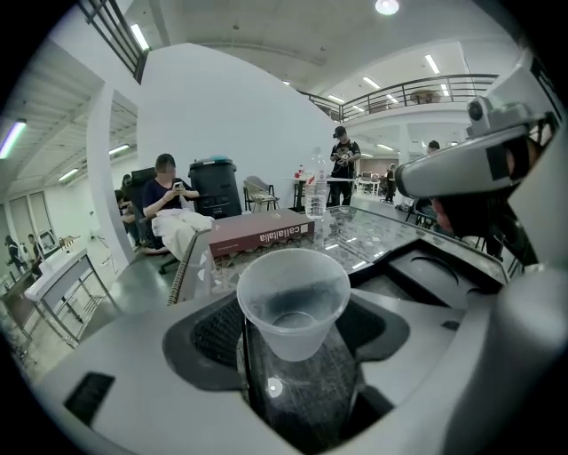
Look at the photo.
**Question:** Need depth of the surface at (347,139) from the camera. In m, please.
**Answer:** 1.748 m

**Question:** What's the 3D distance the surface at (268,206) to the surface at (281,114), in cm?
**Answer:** 182.6 cm

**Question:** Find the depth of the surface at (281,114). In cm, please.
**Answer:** 211.5 cm

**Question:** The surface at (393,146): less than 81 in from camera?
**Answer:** No

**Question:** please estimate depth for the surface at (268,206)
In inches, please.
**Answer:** 97.7 in

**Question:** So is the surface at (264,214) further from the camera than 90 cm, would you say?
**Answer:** No

